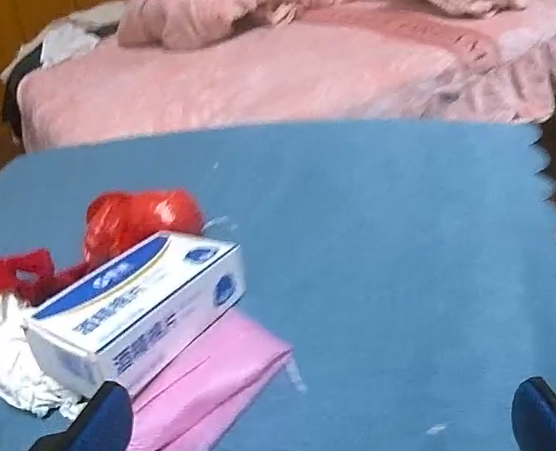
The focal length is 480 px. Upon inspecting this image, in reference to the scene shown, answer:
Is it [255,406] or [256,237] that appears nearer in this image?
[255,406]

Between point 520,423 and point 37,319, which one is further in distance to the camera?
point 37,319

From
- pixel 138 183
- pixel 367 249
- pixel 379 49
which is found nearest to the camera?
pixel 367 249

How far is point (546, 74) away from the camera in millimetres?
887

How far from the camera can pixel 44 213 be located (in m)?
0.396

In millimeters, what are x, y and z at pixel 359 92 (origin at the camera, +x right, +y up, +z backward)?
(114, 192, -657)

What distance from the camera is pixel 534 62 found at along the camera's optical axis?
0.858 meters

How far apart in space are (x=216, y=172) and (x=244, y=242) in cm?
10.4

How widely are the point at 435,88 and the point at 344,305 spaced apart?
0.594m

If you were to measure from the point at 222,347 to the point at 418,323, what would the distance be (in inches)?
3.66

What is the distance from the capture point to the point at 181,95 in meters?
0.720

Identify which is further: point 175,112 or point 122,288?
point 175,112

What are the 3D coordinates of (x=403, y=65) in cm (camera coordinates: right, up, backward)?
(19.6, 25.9, -70.8)

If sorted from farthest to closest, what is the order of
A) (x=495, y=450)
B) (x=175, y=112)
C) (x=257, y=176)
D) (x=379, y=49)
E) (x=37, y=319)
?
1. (x=379, y=49)
2. (x=175, y=112)
3. (x=257, y=176)
4. (x=37, y=319)
5. (x=495, y=450)

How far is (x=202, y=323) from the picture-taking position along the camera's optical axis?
0.730 ft

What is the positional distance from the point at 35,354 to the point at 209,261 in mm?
96

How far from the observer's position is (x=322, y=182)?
0.334m

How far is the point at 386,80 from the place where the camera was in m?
0.679

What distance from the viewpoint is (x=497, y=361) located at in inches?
7.43

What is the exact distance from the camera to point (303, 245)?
28.1 centimetres

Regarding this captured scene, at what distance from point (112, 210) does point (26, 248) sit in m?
0.126

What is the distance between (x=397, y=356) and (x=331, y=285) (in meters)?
0.059

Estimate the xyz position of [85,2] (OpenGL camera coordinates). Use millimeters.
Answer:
(-1276, 1448, -2656)
